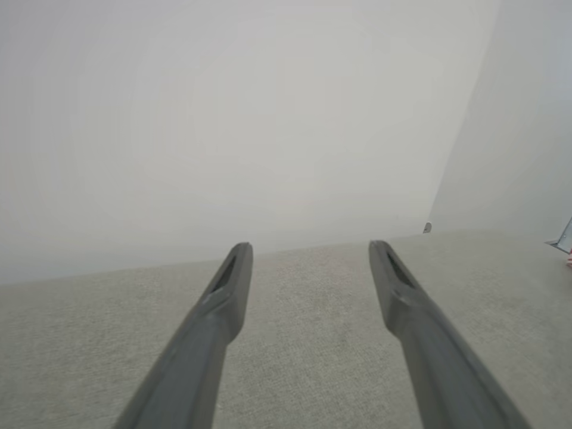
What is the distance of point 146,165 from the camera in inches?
16.52

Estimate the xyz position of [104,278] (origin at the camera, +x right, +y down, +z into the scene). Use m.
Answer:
(-0.182, 0.064, 0.312)

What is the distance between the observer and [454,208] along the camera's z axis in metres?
0.858

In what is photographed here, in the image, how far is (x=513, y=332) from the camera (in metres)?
0.270

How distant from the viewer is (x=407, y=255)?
392mm

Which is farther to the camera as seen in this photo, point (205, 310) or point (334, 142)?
point (334, 142)

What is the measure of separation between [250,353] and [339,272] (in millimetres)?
148

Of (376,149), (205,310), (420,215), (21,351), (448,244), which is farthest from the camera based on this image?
(420,215)

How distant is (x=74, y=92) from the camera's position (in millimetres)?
353

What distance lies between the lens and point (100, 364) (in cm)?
21.9

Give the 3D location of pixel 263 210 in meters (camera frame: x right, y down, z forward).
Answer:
(-0.039, -0.007, 0.524)

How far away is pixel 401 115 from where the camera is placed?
54.6 centimetres

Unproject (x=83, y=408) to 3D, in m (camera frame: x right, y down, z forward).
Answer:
(-0.125, 0.121, 0.190)

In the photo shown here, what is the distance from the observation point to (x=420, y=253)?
40.3 cm

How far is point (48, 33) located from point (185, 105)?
0.507 feet

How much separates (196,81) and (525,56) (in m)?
0.806

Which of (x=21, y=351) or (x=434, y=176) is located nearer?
(x=21, y=351)

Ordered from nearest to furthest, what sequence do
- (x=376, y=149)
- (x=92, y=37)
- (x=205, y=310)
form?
1. (x=205, y=310)
2. (x=92, y=37)
3. (x=376, y=149)

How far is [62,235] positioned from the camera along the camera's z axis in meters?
0.418

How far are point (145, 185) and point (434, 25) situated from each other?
1.805 feet

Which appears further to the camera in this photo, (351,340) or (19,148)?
(19,148)

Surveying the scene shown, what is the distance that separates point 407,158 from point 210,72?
421 millimetres

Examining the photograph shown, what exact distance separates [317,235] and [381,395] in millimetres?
403
